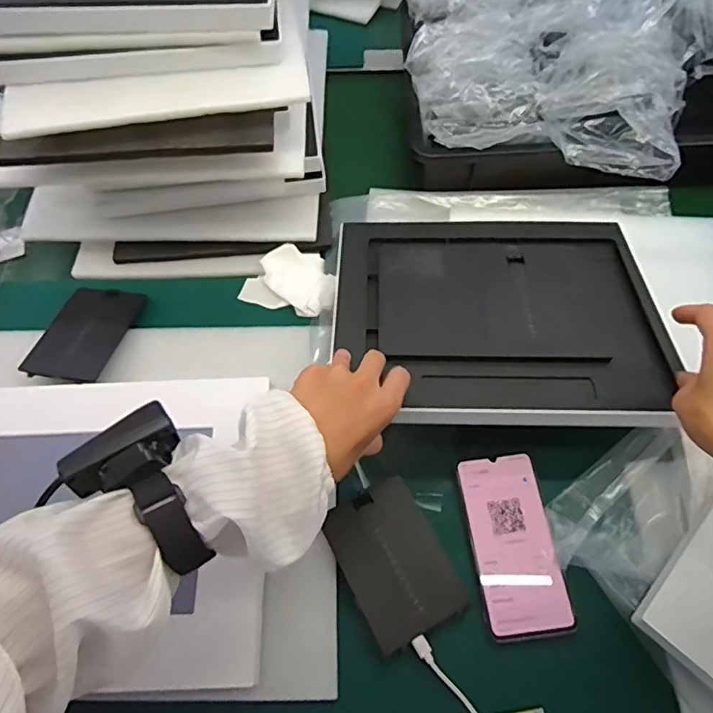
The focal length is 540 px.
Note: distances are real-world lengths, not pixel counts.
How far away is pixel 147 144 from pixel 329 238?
209 millimetres

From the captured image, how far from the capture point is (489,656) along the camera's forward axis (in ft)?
1.339

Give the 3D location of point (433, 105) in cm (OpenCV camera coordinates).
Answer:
(8.7, -28.3, 61.0)

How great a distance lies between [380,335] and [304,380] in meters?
0.122

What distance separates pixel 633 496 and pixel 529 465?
8.5 cm

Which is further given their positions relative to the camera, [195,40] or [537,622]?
[195,40]

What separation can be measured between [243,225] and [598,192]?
1.346 feet

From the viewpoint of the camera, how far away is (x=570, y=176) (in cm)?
63.9

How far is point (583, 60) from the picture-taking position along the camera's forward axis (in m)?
0.583

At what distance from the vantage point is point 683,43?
2.050ft

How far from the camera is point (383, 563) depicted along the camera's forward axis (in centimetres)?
43.6

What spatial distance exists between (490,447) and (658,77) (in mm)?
430

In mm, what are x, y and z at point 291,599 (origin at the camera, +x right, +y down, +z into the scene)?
(-52, 196, 429)

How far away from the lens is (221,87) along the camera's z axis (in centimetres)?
47.1

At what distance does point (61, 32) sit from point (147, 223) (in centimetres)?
19.8

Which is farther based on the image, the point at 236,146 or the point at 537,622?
the point at 236,146

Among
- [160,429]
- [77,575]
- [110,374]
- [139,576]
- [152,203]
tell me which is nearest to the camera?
[77,575]

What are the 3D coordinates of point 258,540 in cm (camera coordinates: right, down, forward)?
(-5.5, 10.4, 30.3)

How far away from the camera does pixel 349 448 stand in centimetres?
36.1

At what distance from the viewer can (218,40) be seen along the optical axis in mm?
462

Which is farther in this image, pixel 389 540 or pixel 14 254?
pixel 14 254

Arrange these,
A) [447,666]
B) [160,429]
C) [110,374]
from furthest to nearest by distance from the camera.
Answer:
[110,374] → [447,666] → [160,429]

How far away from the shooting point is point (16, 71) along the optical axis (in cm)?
46.1
